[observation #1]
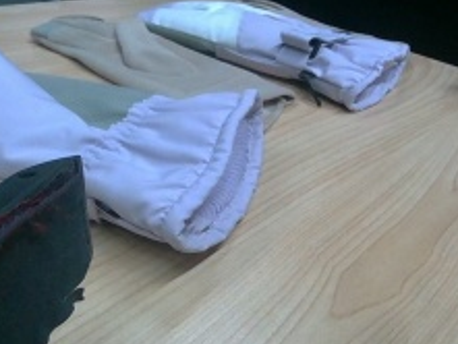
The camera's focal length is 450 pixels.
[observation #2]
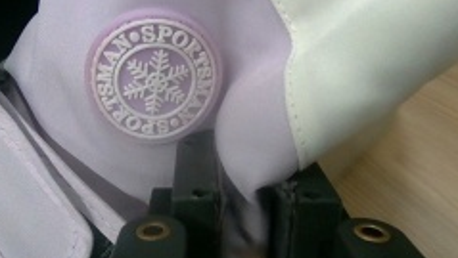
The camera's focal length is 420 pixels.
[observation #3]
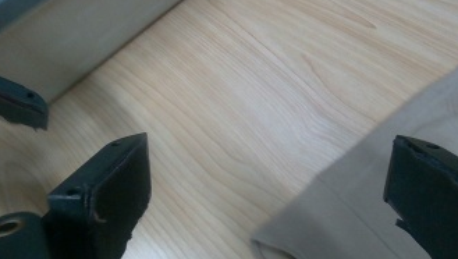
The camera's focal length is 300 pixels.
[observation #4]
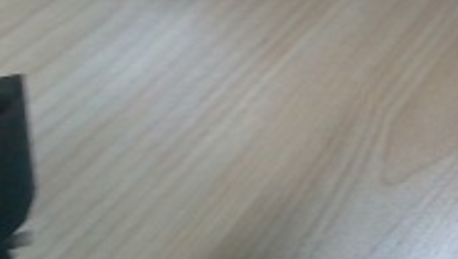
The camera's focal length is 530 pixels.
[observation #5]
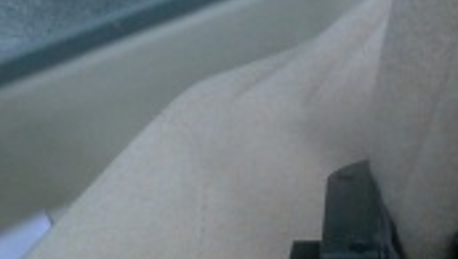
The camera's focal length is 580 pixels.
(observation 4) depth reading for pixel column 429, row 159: 0.181 m
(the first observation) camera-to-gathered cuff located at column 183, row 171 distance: 0.182 m
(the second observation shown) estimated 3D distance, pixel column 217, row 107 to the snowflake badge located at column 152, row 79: 0.016 m
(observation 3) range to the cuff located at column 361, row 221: 0.173 m
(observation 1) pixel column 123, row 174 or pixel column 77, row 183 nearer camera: Pixel column 77, row 183
